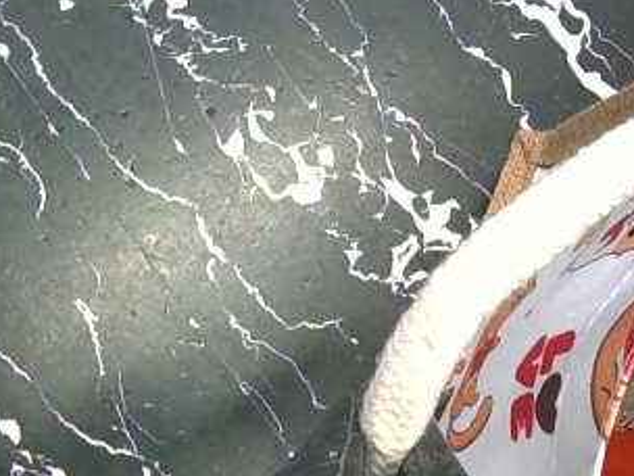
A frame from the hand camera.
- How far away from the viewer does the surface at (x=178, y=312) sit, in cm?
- 29.2 centimeters
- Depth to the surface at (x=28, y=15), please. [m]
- 0.296 meters
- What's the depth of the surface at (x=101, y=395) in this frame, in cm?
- 28.3 centimeters
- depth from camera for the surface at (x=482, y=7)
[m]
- 0.335 meters
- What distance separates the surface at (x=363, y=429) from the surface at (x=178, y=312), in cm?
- 18.3 centimeters
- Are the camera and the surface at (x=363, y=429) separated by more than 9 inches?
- no
